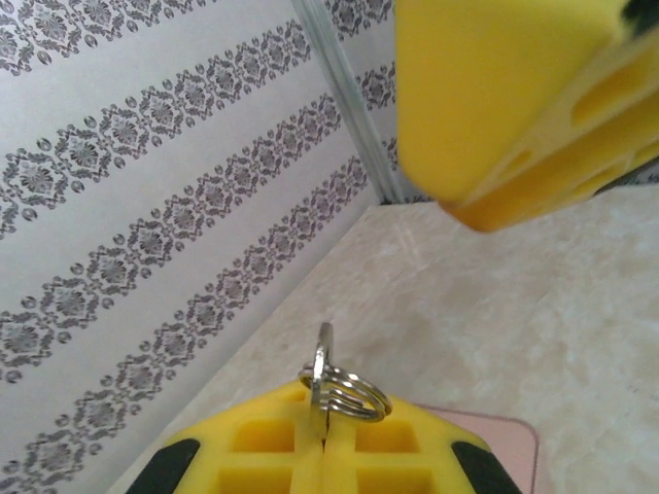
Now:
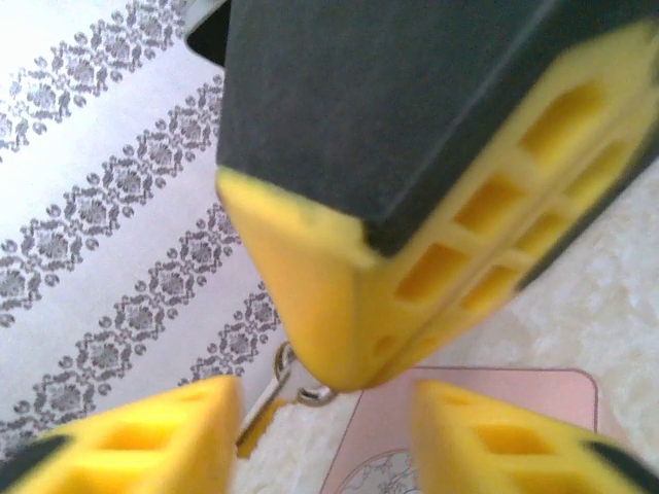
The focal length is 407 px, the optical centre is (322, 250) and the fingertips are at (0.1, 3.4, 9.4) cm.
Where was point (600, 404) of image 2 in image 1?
[539, 459]
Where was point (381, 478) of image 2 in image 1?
out of view
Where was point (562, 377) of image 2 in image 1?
[509, 428]
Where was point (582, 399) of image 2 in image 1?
[523, 452]
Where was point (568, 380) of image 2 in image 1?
[515, 431]
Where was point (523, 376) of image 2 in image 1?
[474, 422]
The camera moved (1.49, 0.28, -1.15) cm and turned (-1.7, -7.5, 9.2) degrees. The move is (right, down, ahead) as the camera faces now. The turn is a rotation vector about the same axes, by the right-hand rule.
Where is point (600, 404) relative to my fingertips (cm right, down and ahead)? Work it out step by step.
Match in image 1: (539, 459)
Lens distortion: small
Without the rotation = (539, 459) rotated by (1.7, 7.5, -9.2) degrees = (642, 417)
Disparity in x = 642 - 600 = 42 px
Pixels from centre = 642 - 322 = 320 px
Depth = (focal length · move right - pixels from centre · move ahead) / disparity = (407 · 1.49 - 320 · (-1.15)) / 42 = (606.43 - (-368)) / 42 = 974.43 / 42 = 23.2 cm
Right of the camera ≈ 16.1 cm
Down from the camera ≈ 9.0 cm
Offset = (right, down, depth) - fingertips = (16.1, 9.0, 23.2) - (0.1, 3.4, 9.4) = (16.0, 5.6, 13.8) cm
Between the fingers? no
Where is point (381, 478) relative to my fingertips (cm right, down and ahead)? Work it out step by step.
Match in image 1: out of view, so can't triangulate
Depth by eye ≈ 27.4 cm
Right of the camera ≈ 4.0 cm
Down from the camera ≈ 15.5 cm
Offset = (right, down, depth) - fingertips = (4.0, 15.5, 27.4) - (0.1, 3.4, 9.4) = (3.9, 12.1, 18.0) cm
Between the fingers? no
